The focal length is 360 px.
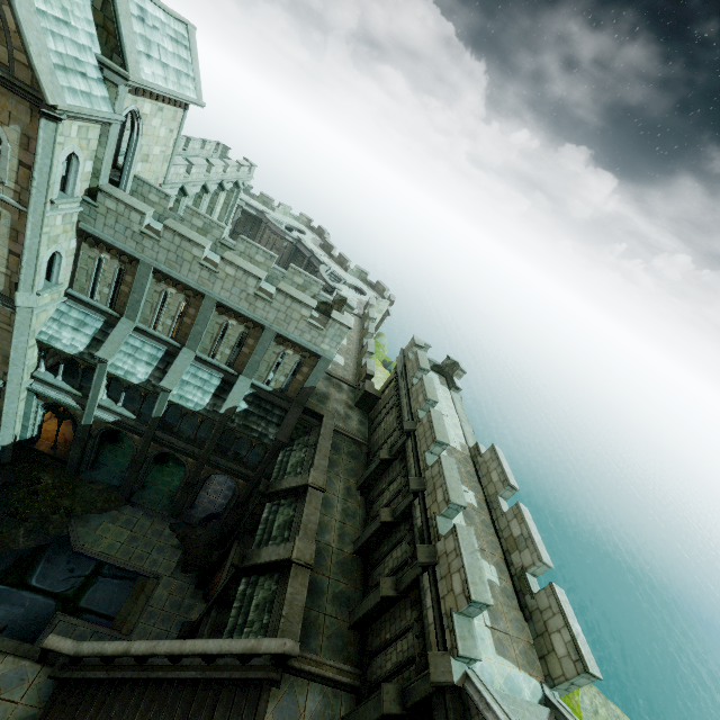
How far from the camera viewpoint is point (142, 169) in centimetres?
1866

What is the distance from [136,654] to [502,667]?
1051cm

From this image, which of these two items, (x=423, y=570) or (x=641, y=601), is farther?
(x=641, y=601)

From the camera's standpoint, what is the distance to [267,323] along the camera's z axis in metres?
18.0

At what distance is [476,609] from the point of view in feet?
30.5

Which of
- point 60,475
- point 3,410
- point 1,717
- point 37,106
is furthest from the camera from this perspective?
point 60,475

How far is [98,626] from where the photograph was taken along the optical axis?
57.0 feet

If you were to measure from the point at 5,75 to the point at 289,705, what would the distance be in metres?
21.2

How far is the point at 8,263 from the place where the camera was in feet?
48.5

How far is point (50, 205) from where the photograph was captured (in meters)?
14.2

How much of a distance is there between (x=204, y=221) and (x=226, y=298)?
198 inches

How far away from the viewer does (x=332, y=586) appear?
545 inches

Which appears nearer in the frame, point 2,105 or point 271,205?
point 2,105

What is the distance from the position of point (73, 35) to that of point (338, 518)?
2089cm

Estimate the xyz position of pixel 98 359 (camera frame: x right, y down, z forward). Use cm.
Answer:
(-1317, -3, 1812)

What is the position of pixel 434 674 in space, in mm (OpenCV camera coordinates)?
(1775, 7458, 8539)

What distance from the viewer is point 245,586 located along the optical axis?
1355 cm

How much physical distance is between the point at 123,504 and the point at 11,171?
1804 cm

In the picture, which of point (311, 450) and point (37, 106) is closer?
point (37, 106)

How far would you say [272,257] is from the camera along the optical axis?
65.3 feet

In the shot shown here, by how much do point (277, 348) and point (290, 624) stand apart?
39.2 feet

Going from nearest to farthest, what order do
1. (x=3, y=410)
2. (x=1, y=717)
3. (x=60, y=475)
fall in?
(x=1, y=717) < (x=3, y=410) < (x=60, y=475)

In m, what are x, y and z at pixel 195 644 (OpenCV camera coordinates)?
(-4.93, 8.49, 10.77)
